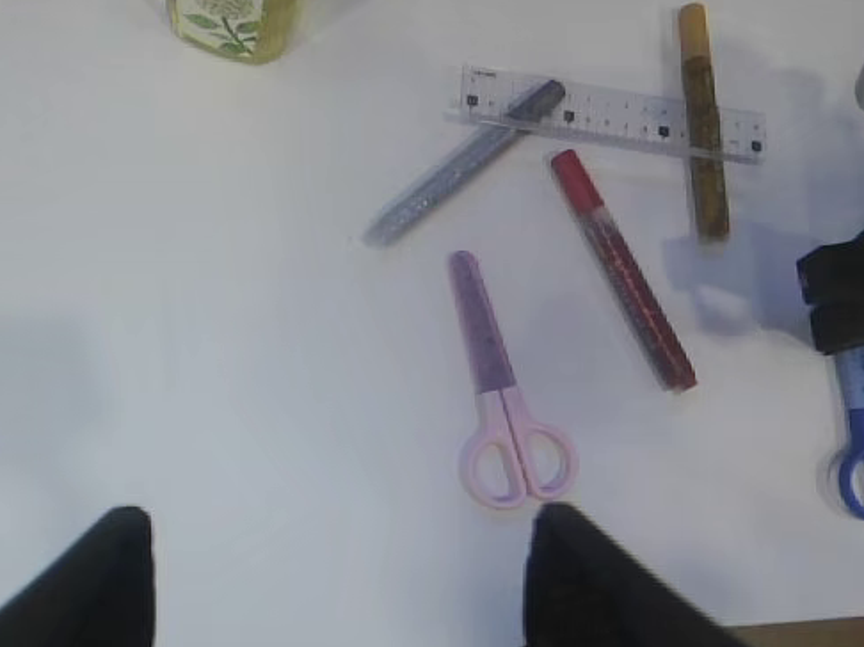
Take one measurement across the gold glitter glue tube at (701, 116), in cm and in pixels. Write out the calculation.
Actual size ≈ 12.9 cm
Edges: (692, 4), (713, 240)
Apparent size = √((713 - 692)² + (240 - 4)²) = 237 px
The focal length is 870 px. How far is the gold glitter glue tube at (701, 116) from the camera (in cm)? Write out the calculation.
Distance = focal length · actual size / apparent size = 870 · 12.9 / 237 = 47.4 cm
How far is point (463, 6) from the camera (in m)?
0.454
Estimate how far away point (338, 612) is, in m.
0.379
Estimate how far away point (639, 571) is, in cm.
9.8
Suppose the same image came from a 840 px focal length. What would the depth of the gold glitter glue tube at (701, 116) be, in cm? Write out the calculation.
Distance = focal length · actual size / apparent size = 840 · 12.9 / 237 = 45.7 cm
